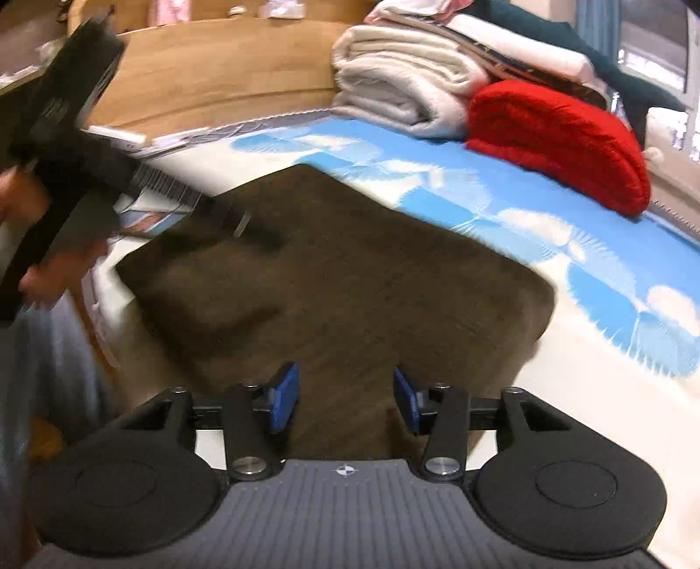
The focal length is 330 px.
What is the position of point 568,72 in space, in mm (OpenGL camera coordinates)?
(630, 630, -596)

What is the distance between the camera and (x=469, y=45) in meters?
0.763

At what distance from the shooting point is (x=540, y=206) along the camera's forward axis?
574 mm

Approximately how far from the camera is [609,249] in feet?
1.517

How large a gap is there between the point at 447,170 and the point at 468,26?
65.0 centimetres

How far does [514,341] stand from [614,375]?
0.538 feet

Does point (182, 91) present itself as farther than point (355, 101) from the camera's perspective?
No

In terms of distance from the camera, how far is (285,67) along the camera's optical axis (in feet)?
3.254

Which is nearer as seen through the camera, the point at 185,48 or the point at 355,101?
the point at 185,48

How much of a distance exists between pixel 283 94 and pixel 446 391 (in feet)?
4.187

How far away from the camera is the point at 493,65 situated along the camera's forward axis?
76.0cm

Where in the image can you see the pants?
(350, 271)

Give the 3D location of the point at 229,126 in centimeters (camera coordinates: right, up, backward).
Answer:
(-39.8, 57.4, -95.3)

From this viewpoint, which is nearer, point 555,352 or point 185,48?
point 555,352

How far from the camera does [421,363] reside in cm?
18.6

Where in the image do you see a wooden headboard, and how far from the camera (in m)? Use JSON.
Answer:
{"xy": [210, 75], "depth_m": 0.842}

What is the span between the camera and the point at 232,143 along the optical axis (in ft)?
2.686

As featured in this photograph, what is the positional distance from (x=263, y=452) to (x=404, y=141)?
3.163ft

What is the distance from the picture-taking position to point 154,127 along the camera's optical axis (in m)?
0.822
